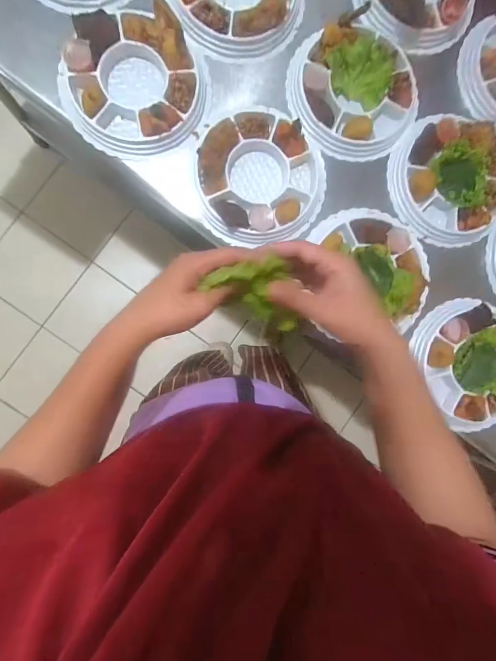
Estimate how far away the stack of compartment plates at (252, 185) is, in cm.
56.8
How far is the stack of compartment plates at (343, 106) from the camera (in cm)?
57.8
